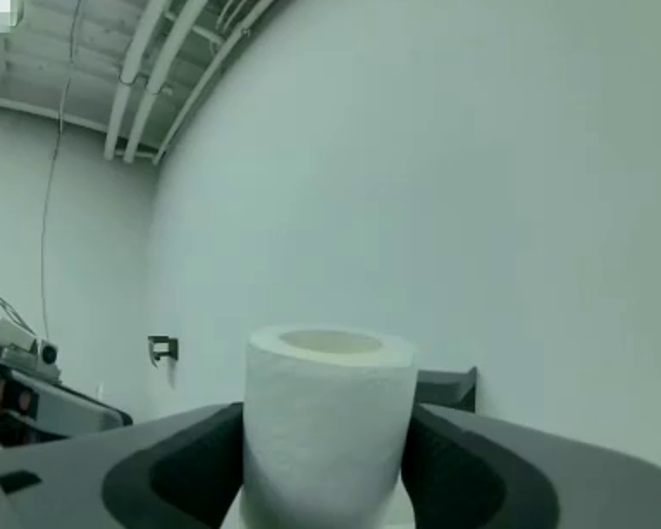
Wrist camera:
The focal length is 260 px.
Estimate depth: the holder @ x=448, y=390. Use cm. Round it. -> 21 cm
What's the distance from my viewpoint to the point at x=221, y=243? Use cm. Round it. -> 80 cm
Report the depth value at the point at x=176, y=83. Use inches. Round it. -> 60 in
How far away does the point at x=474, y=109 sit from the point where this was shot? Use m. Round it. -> 0.32 m
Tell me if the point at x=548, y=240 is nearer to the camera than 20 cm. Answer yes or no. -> No
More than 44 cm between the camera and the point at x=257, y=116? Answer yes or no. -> Yes
